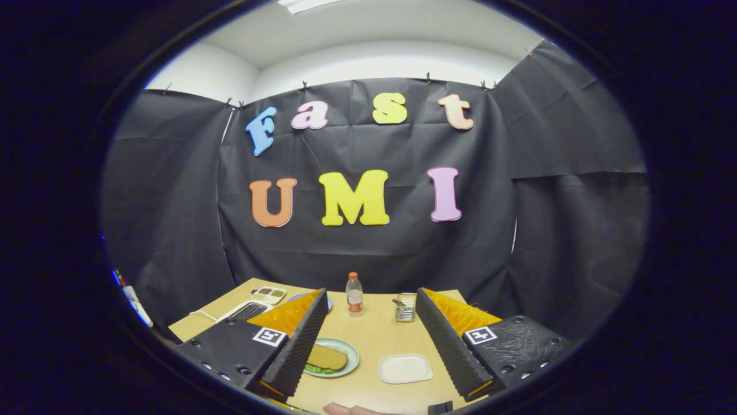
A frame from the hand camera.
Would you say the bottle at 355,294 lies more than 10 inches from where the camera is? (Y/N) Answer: Y
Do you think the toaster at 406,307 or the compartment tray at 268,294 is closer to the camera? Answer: That's the toaster.
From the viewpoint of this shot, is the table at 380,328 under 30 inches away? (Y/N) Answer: Y
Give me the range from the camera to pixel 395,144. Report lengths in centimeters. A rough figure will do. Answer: That's 92 centimeters.
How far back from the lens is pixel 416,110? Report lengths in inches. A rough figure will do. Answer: The depth is 35 inches.
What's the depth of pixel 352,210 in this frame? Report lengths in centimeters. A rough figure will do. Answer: Somewhere near 95 centimeters.
